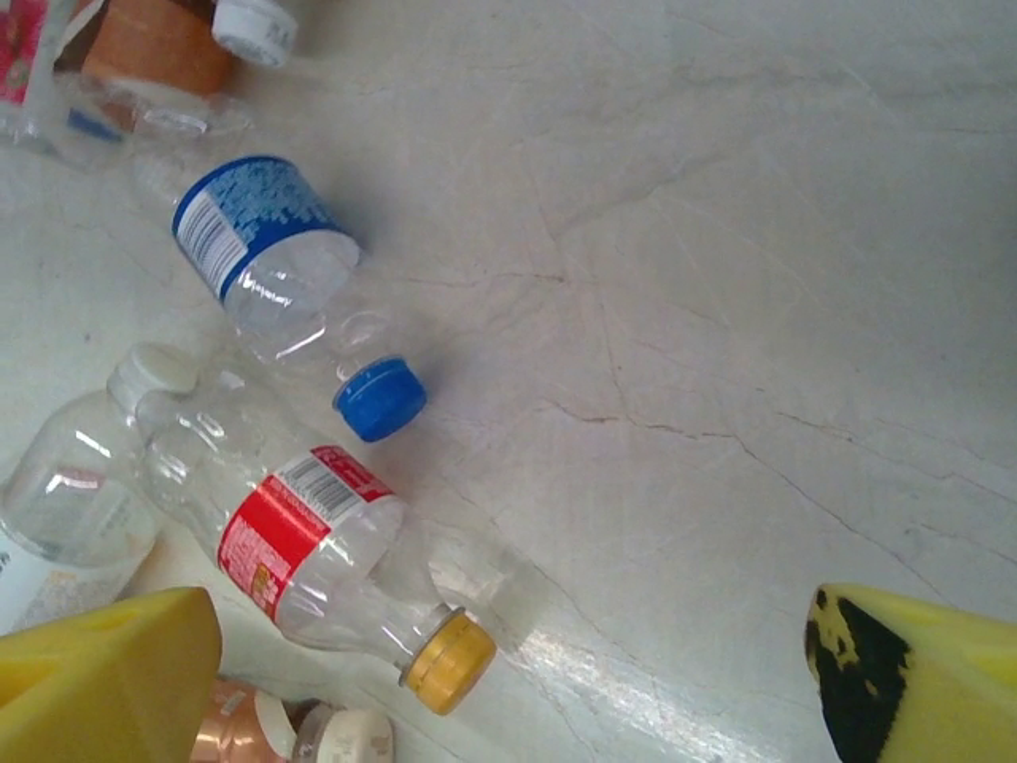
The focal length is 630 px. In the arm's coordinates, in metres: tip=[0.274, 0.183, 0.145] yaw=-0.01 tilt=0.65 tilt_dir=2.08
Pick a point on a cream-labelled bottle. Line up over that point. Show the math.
Cream-labelled bottle: pixel (248, 727)
Where the gripper would land: (647, 517)
Error right in the picture ≈ -0.147 m
Error up in the picture ≈ -0.080 m
Picture right, in the arm's axes = (cos(yaw), sin(yaw)) = (cos(-0.01), sin(-0.01)) = (1.000, -0.010)
Picture up, in the arm's axes = (-sin(yaw), cos(yaw)) = (0.010, 1.000)
Move = error right × picture right + error up × picture up = -0.147 × (1.000, -0.010) + (-0.080) × (0.010, 1.000) = (-0.148, -0.079) m
New position = tip + move = (0.274, 0.183) + (-0.148, -0.079) = (0.126, 0.104) m
Distance to move = √((-0.148)² + (-0.079)²) = 0.168 m
Lined up already (within 0.02 m)? 0.168 ≥ 0.02, so no
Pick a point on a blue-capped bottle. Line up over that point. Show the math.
Blue-capped bottle: pixel (256, 231)
Where the gripper would land: (647, 517)
Error right in the picture ≈ -0.125 m
Error up in the picture ≈ 0.103 m
Picture right, in the arm's axes = (cos(yaw), sin(yaw)) = (cos(-0.01), sin(-0.01)) = (1.000, -0.010)
Picture up, in the arm's axes = (-sin(yaw), cos(yaw)) = (0.010, 1.000)
Move = error right × picture right + error up × picture up = -0.125 × (1.000, -0.010) + 0.103 × (0.010, 1.000) = (-0.124, 0.104) m
New position = tip + move = (0.274, 0.183) + (-0.124, 0.104) = (0.150, 0.287) m
Distance to move = √((-0.124)² + 0.104²) = 0.162 m
Lined up already (within 0.02 m)? 0.162 ≥ 0.02, so no
